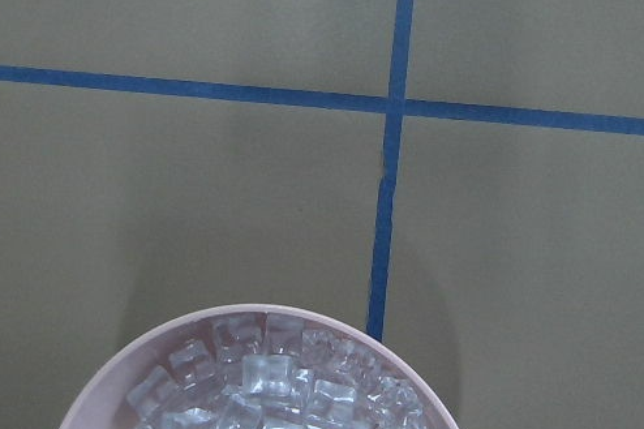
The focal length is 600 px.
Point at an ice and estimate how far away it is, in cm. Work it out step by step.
Pixel: (151, 395)
Endpoints: (134, 410), (169, 377)
Apparent size = √((169 - 134)² + (410 - 377)²) = 48 px
Physical size ≈ 2.4 cm
Distance from the camera = focal length · physical size / apparent size = 600 · 2.4 / 48 = 30.0 cm
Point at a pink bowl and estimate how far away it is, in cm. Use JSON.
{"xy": [99, 419], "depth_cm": 30.2}
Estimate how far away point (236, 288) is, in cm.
37.0
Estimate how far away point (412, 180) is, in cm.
36.6
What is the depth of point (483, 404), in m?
0.35
